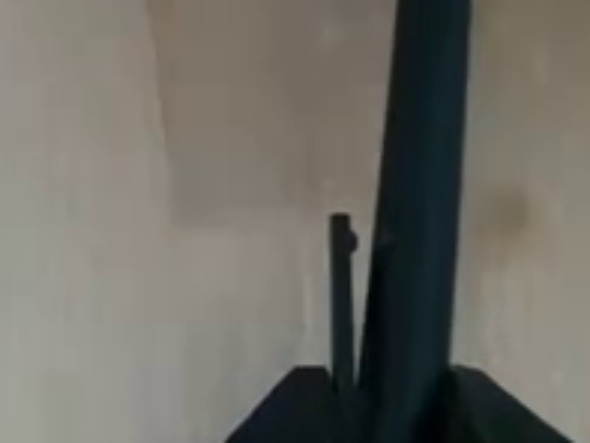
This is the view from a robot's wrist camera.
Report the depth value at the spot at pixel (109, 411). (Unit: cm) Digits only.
11.4
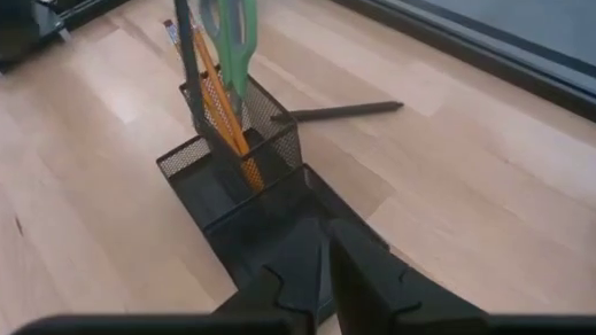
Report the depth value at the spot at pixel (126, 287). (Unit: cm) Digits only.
32.8
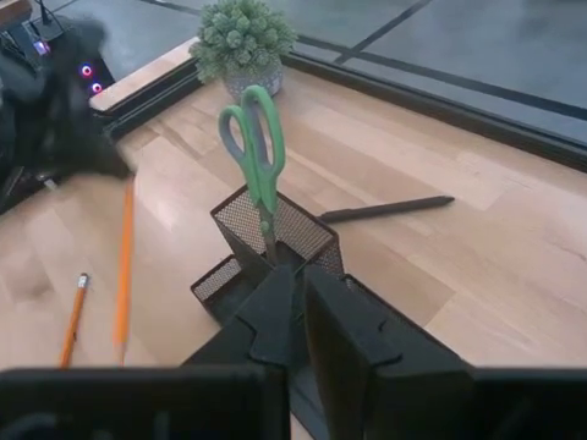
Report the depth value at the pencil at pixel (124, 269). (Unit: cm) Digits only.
44.7
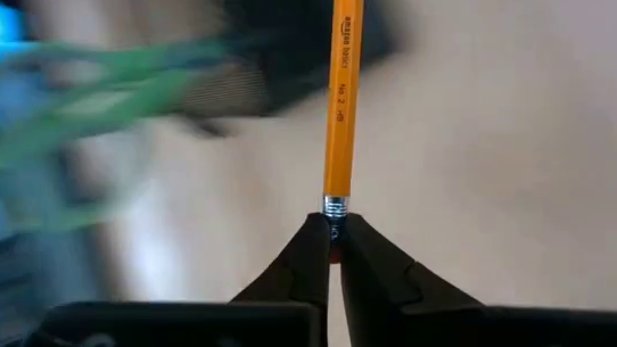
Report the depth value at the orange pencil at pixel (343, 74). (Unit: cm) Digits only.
9.1
